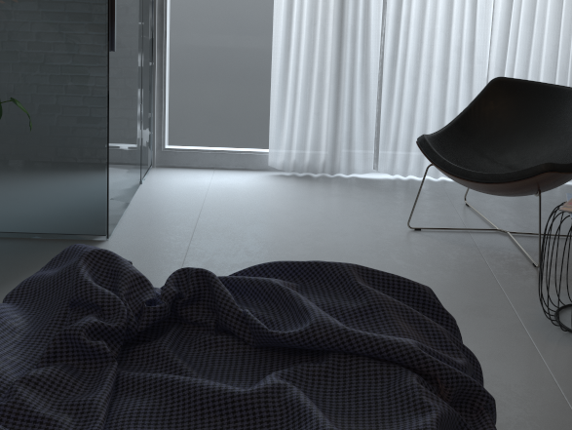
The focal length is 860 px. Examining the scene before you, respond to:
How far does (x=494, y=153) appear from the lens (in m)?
4.18

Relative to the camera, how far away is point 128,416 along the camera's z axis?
159cm

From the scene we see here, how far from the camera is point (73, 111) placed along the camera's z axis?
12.1 feet

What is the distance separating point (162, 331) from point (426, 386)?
58 centimetres

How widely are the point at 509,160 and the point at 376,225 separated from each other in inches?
28.4

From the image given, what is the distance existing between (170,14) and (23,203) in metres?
1.51

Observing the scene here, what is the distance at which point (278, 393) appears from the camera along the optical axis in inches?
61.6

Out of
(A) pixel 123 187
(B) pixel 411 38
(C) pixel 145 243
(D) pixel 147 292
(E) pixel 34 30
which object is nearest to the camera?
(D) pixel 147 292

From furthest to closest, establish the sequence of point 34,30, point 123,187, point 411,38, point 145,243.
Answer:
point 411,38
point 123,187
point 145,243
point 34,30

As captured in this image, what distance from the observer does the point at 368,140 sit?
489 cm

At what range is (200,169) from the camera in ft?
16.4

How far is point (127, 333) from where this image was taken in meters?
1.80

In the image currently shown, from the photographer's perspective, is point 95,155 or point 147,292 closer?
point 147,292

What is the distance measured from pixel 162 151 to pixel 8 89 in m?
1.41

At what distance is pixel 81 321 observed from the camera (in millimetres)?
1736

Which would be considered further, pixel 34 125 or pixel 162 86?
pixel 162 86

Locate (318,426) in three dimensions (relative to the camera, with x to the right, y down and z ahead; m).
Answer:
(0.05, 0.34, 1.46)

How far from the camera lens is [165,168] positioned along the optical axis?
4988 millimetres

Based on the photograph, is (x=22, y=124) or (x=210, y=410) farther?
(x=22, y=124)

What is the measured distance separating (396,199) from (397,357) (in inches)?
117

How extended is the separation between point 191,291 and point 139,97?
9.05ft

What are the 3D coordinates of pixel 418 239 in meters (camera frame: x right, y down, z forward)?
(0.61, 0.11, 4.00)

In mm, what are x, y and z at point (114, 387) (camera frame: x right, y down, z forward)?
(-317, 316, 1685)
